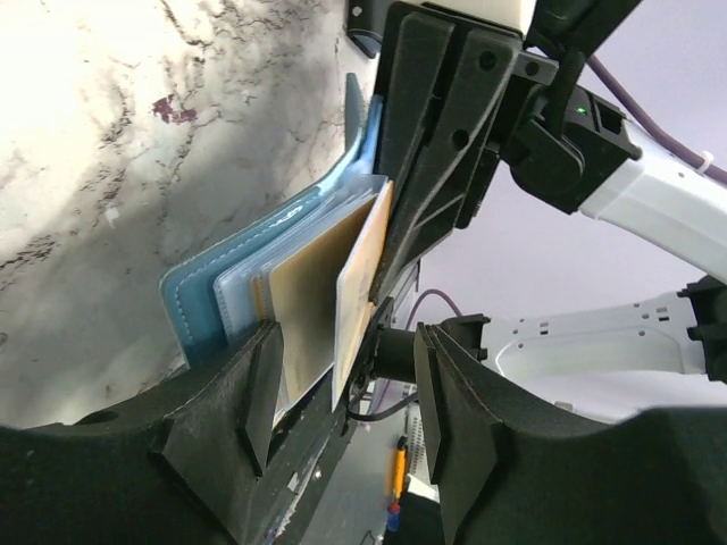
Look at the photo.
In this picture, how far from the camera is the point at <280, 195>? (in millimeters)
272 mm

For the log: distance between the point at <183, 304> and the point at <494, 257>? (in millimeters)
719 mm

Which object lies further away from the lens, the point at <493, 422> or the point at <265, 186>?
the point at <265, 186>

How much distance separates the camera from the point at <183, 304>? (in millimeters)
119 mm

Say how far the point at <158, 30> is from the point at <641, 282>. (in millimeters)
781 mm

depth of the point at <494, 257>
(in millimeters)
782 mm

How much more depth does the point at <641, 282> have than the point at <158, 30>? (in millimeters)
568 mm

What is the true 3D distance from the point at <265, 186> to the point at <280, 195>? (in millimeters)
21 mm

